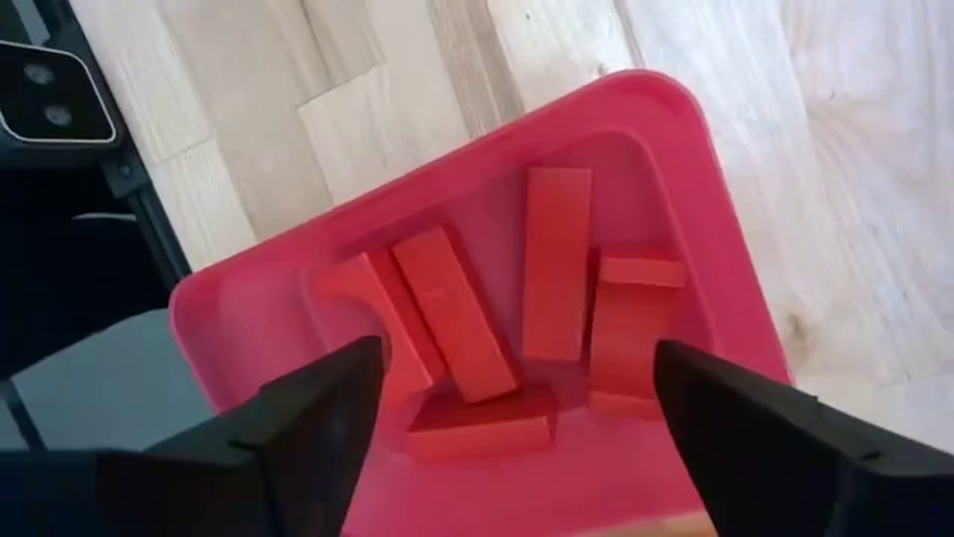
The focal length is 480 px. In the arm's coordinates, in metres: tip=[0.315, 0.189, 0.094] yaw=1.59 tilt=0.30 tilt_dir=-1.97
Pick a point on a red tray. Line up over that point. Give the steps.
Red tray: pixel (620, 129)
Where the gripper would land: (564, 273)
Error right in the image ≈ 0.016 m
Error up in the image ≈ 0.054 m
Image right, in the arm's axes = (cos(yaw), sin(yaw)) = (cos(1.59), sin(1.59)) = (-0.019, 1.000)
Image up, in the arm's axes = (-sin(yaw), cos(yaw)) = (-1.000, -0.019)
Move = error right × image right + error up × image up = 0.016 × (-0.019, 1.000) + 0.054 × (-1.000, -0.019) = (-0.054, 0.015) m
Goal = tip + move = (0.315, 0.189) + (-0.054, 0.015) = (0.261, 0.204) m
Distance to move = √((-0.054)² + 0.015²) = 0.056 m
Already lined up (within 0.02 m)? 0.056 ≥ 0.02, so no
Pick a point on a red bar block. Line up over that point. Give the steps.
Red bar block: pixel (504, 425)
Where the gripper would land: (564, 273)
Error right in the image ≈ -0.019 m
Error up in the image ≈ -0.059 m
Image right, in the arm's axes = (cos(yaw), sin(yaw)) = (cos(1.59), sin(1.59)) = (-0.019, 1.000)
Image up, in the arm's axes = (-sin(yaw), cos(yaw)) = (-1.000, -0.019)
Move = error right × image right + error up × image up = -0.019 × (-0.019, 1.000) + (-0.059) × (-1.000, -0.019) = (0.059, -0.018) m
Goal = tip + move = (0.315, 0.189) + (0.059, -0.018) = (0.374, 0.171) m
Distance to move = √(0.059² + (-0.018)²) = 0.062 m
Already lined up (within 0.02 m)? 0.062 ≥ 0.02, so no
